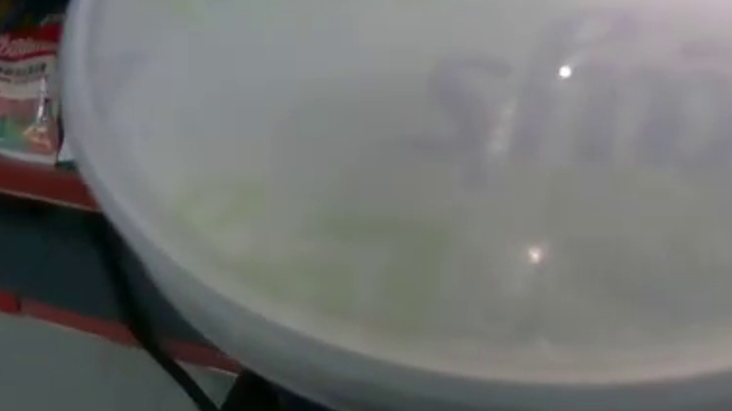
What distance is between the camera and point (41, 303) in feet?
3.66

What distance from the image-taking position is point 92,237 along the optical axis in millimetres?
1162

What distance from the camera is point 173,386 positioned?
1.06 m

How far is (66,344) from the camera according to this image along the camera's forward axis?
1.15 metres

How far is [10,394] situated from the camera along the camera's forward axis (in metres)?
1.12

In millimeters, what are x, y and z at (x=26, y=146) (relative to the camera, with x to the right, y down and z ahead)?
(-363, -63, 722)

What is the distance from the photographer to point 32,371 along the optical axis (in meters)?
1.14

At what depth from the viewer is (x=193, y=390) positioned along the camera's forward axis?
1.05 metres

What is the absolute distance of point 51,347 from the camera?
45.27 inches

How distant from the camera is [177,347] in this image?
107.3 cm
